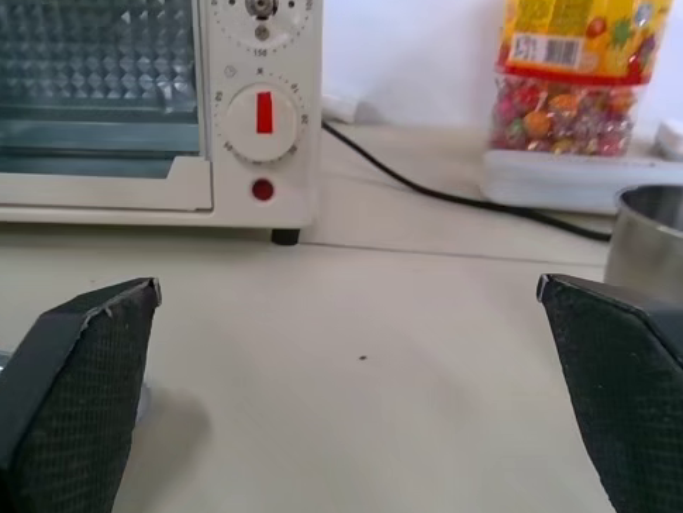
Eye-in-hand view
**Question:** What distance separates point (582, 289) from point (311, 145)? I need it in cm. Reply in plain English.
**Answer:** My estimate is 22.8cm.

**Question:** Calculate the distance from point (647, 55) to point (237, 143). I need it in cm. Reply in plain English.
**Answer:** Best guess: 40.9cm.

**Question:** What's the distance to point (647, 55) from the camera position? I need it in cm. Reply in plain English.
**Answer:** I'd say 50.5cm.

**Question:** i need the depth for point (582, 289)
I need it in cm. Reply in plain English.
**Answer:** It's roughly 8.9cm from the lens.

